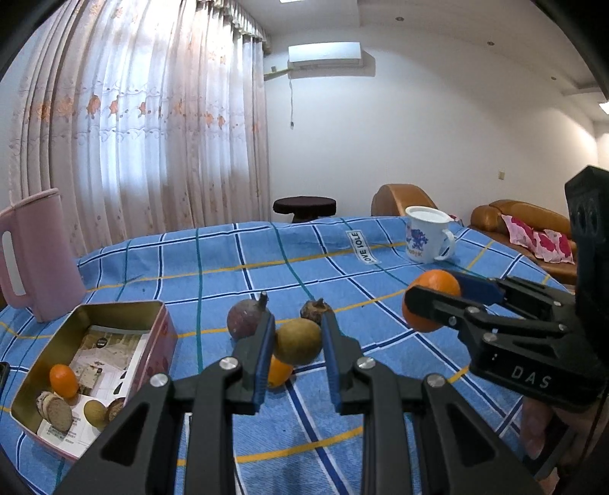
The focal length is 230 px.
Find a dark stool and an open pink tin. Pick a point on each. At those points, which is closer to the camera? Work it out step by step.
Dark stool: at (304, 207), depth ≈ 205.4 cm
Open pink tin: at (121, 306), depth ≈ 21.8 cm
Compare the depths: 21.8 < 205.4
Answer: open pink tin
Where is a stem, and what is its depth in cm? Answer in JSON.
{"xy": [262, 300], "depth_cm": 22.7}
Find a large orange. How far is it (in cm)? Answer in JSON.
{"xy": [442, 280], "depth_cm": 13.5}
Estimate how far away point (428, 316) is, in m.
0.12
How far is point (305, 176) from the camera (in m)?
2.48
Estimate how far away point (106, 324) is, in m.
0.22
